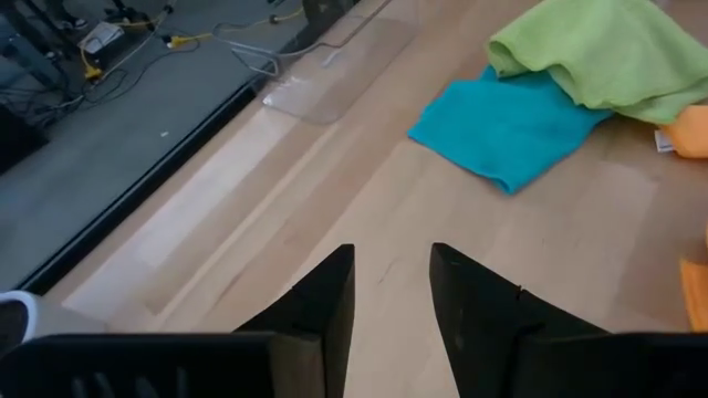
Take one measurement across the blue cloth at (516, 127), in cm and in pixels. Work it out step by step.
Actual span ≈ 14.4 cm
Opposite edges: (448, 86), (563, 156)
Span in the image = sqrt((563 - 448)^2 + (156 - 86)^2) = 135 px
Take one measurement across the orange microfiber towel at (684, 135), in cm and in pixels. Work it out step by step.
Actual span ≈ 4.1 cm
Opposite edges: (684, 110), (684, 156)
Span in the image = 156 - 110 = 46 px
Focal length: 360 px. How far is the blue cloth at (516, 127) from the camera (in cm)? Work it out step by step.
Distance = focal length * actual span / span in the image = 360 * 14.4 / 135 = 38.4 cm
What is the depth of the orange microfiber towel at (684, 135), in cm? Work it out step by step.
Distance = focal length * actual span / span in the image = 360 * 4.1 / 46 = 32.1 cm
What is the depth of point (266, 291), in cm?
33.6
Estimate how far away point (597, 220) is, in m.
0.303
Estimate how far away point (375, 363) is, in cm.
27.7
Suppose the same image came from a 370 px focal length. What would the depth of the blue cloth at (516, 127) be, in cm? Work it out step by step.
Distance = focal length * actual span / span in the image = 370 * 14.4 / 135 = 39.5 cm
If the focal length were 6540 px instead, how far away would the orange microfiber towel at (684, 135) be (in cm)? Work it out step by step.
Distance = focal length * actual span / span in the image = 6540 * 4.1 / 46 = 582.9 cm
